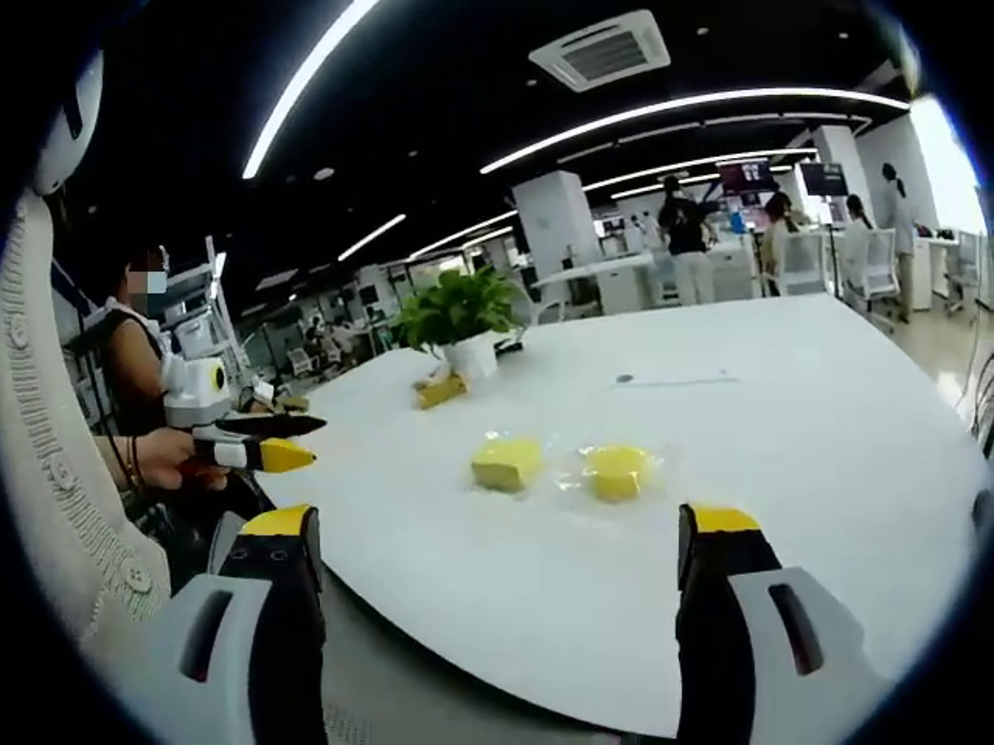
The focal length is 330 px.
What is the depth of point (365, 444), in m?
0.74
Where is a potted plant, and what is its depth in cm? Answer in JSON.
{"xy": [454, 317], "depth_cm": 80.3}
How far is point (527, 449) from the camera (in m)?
0.46
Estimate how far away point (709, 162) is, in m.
4.37
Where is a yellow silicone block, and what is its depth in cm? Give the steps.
Position in the image: (505, 464)
Edges: (472, 465), (539, 465)
Size in the image = 539 − 472 = 67 px
Actual size ≈ 9.6 cm
Distance = focal length × actual size / size in the image = 330 × 9.6 / 67 = 47.3 cm
